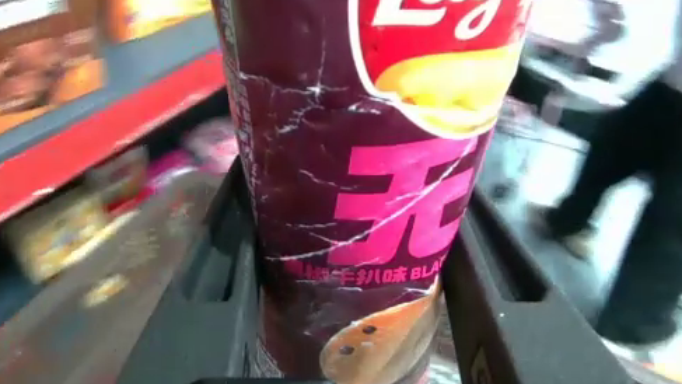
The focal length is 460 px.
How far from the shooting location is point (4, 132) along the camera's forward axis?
0.375m

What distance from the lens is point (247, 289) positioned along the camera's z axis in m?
0.083

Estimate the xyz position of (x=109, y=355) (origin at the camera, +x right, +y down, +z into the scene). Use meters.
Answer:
(-0.209, 0.147, 0.409)

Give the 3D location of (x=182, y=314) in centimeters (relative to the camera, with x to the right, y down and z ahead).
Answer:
(-2.6, 2.0, 7.6)

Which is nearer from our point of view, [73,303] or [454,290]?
[454,290]

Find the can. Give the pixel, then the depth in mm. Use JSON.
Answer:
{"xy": [376, 136], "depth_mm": 67}

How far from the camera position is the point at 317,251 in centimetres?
8.4

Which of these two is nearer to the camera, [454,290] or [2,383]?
[454,290]

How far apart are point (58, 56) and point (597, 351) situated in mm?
436

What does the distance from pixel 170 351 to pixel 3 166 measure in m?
0.394

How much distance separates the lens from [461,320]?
0.308 feet

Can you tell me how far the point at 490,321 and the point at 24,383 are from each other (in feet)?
1.299

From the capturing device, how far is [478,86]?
0.216 ft

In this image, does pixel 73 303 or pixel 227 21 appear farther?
pixel 73 303

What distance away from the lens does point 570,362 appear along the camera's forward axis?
2.81 inches

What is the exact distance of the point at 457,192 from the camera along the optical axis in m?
0.081

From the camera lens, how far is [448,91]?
0.212 ft
